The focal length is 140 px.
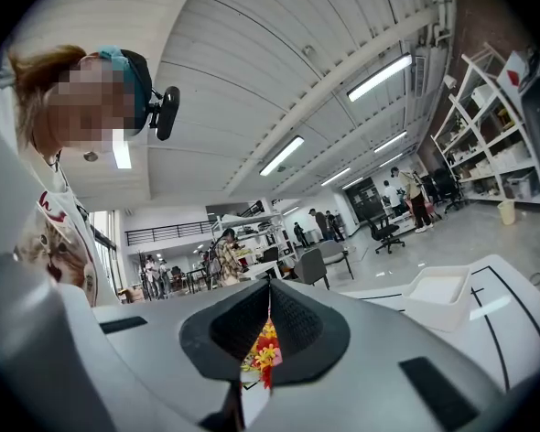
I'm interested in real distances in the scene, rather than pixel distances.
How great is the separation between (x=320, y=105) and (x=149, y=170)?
3.368m

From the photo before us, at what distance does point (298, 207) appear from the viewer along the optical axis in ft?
16.181

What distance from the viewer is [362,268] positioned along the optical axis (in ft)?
7.565

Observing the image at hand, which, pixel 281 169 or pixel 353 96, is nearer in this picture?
pixel 353 96

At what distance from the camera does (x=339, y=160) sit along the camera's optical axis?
439.9 centimetres

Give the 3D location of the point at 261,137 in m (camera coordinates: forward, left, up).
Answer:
(2.407, 0.168, 1.495)

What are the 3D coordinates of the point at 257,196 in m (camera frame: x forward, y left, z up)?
(4.527, 0.411, 0.654)

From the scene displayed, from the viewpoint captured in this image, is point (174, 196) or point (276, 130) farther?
point (174, 196)

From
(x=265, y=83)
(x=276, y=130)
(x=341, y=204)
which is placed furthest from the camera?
(x=341, y=204)

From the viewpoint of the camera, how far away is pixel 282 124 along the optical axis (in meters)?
2.112

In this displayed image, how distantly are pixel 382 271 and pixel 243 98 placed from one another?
3.389 metres

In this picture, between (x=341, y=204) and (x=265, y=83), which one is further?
(x=341, y=204)

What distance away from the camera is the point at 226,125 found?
1.885 meters

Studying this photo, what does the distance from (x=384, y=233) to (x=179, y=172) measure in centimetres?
442.4

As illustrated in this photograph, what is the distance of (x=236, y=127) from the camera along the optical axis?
78.44 inches

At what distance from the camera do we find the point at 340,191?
471.7cm

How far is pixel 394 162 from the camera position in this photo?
154.67 inches

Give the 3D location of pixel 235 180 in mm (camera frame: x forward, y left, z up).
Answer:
(3422, 885, 906)

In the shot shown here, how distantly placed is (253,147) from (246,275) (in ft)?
7.817

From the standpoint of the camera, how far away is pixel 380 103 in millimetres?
2049

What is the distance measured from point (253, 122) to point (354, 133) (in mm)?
2718

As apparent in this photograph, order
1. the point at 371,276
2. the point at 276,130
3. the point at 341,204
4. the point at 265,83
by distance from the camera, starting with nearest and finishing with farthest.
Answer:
the point at 265,83, the point at 371,276, the point at 276,130, the point at 341,204

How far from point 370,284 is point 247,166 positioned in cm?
321.0
